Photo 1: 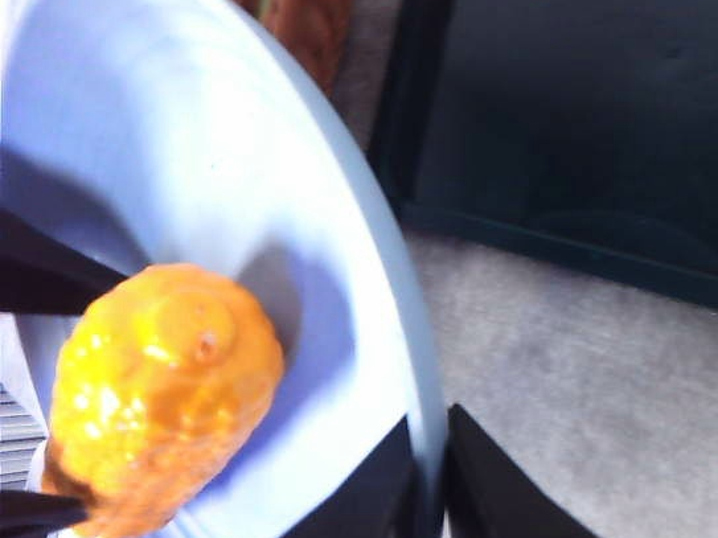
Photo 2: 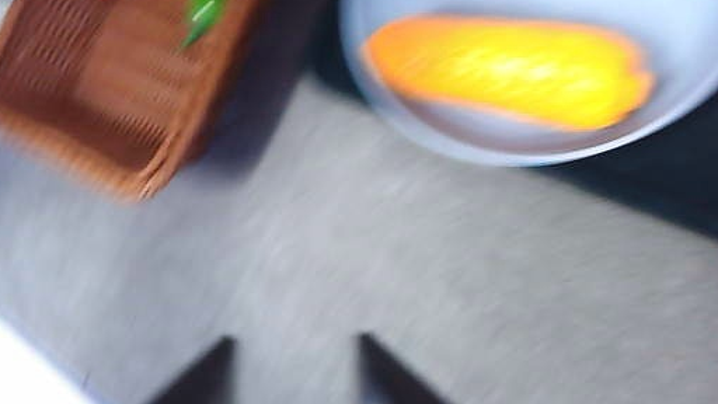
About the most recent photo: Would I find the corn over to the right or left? Right
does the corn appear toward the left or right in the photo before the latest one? Left
